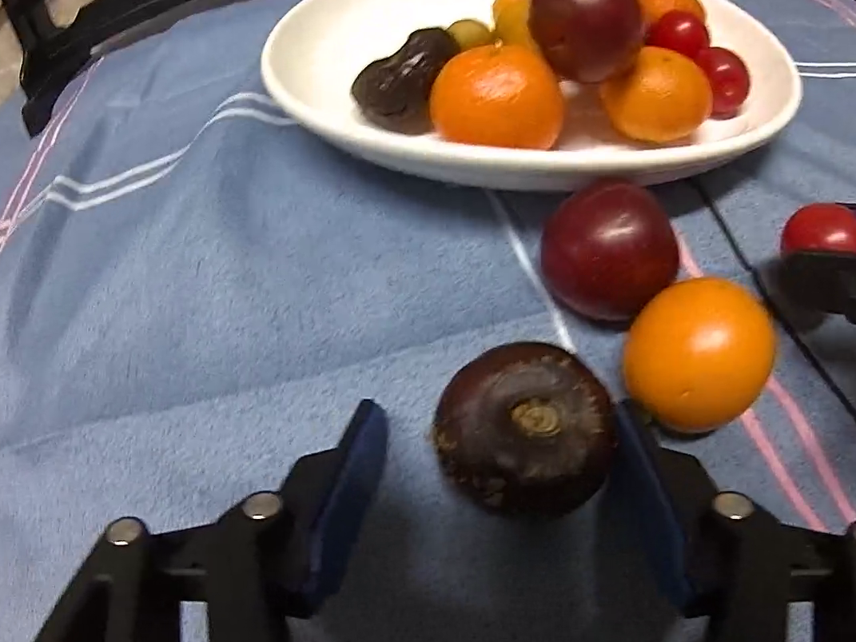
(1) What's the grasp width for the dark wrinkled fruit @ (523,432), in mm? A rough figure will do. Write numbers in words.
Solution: forty millimetres
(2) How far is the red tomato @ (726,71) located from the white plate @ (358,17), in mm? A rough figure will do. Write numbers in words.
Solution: one hundred ninety-six millimetres
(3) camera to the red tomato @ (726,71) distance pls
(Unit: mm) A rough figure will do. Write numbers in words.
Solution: one hundred seventy-seven millimetres
